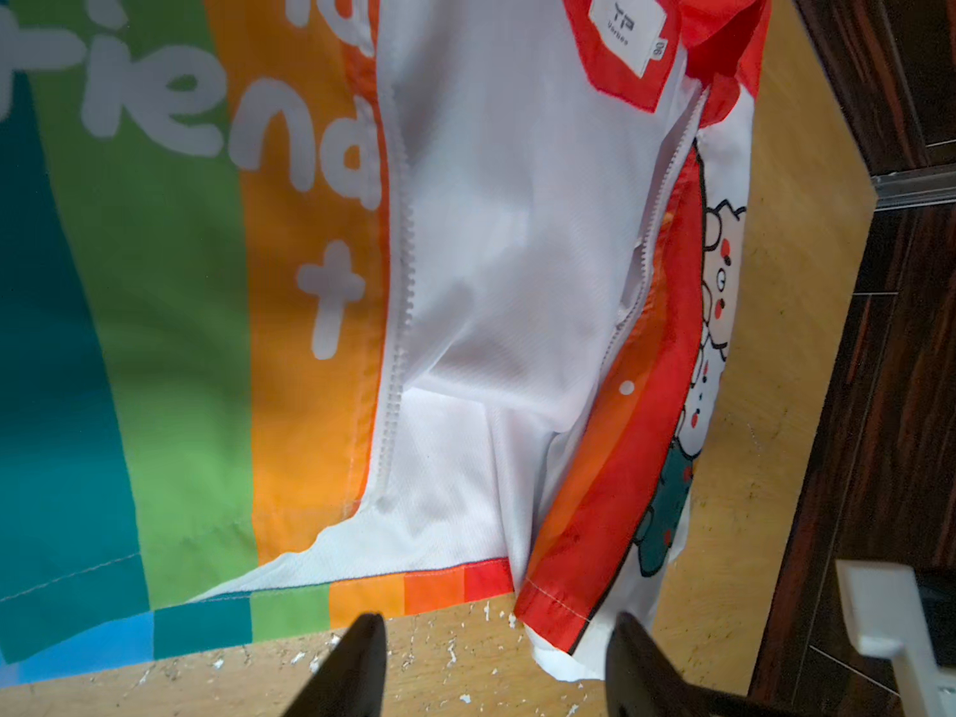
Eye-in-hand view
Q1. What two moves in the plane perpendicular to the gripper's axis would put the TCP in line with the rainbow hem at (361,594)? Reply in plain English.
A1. To center the rainbow hem at (361,594) on the tool axis, the gripper moves 2.4 inches left and 3.5 inches down.

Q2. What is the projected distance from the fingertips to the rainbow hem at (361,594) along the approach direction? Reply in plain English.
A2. Depth-wise, along the approach, the rainbow hem at (361,594) lies in front of the fingers by 3.4 inches.

